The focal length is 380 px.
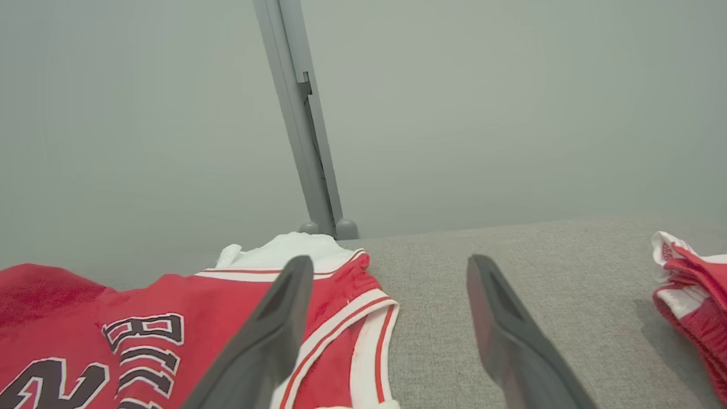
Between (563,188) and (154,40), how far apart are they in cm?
73.4

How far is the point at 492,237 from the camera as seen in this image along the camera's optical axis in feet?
1.19

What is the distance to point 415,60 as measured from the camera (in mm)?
615

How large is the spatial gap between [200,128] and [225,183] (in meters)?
0.11

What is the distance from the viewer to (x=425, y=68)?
61.8 centimetres

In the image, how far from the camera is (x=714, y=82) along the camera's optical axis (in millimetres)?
566

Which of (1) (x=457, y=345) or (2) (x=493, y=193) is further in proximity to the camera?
(2) (x=493, y=193)

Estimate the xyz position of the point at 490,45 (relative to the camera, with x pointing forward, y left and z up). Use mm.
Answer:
(592, -192, 242)

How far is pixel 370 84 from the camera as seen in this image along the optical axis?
640mm

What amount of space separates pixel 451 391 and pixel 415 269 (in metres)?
0.13

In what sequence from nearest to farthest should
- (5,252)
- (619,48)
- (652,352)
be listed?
(652,352) → (619,48) → (5,252)

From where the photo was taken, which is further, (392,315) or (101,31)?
(101,31)

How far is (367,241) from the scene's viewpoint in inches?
15.79

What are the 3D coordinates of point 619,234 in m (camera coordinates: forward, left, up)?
(0.332, -0.229, -0.027)

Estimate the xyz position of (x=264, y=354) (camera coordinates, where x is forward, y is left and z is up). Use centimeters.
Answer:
(7.4, 2.0, -2.9)

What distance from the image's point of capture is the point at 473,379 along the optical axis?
0.21 m

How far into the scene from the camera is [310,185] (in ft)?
2.40

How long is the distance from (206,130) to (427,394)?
0.64 m

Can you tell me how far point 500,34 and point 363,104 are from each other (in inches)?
9.22

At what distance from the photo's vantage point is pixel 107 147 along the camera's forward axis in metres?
0.74

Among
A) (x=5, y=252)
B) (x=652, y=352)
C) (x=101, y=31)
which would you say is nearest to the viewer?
(x=652, y=352)

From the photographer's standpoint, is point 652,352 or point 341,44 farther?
point 341,44

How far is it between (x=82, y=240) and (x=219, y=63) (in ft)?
1.69
